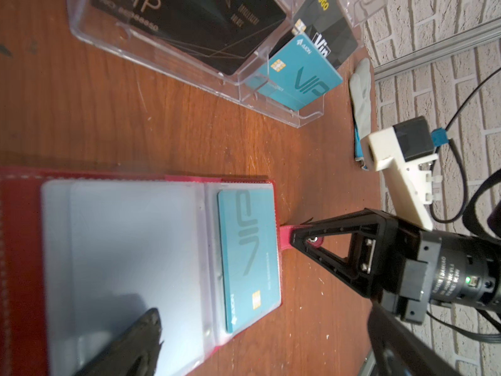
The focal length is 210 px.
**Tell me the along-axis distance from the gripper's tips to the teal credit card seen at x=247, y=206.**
68mm

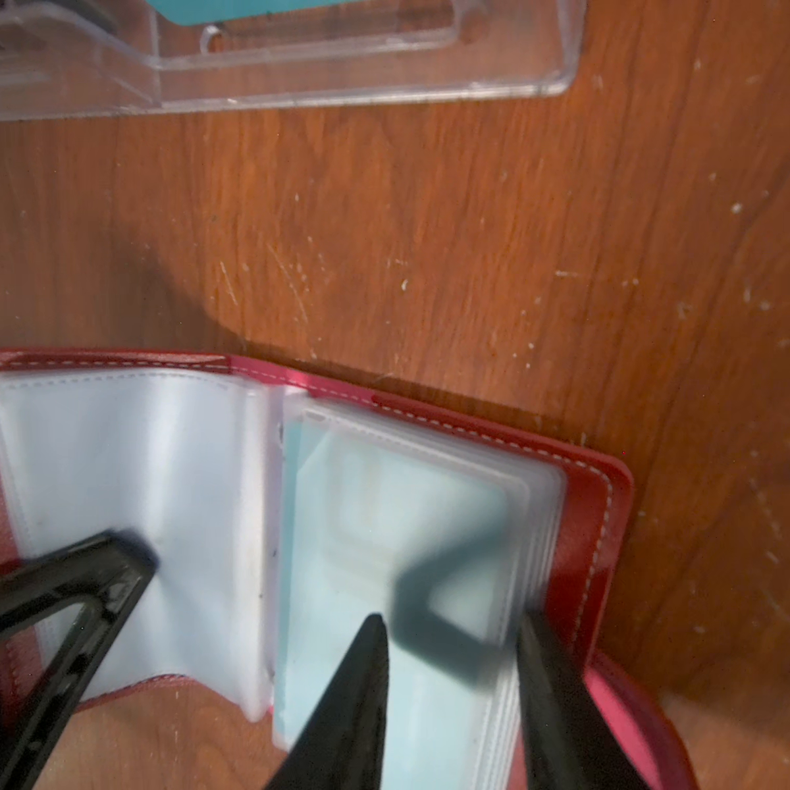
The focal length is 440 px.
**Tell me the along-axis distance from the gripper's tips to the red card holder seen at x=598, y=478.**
10mm

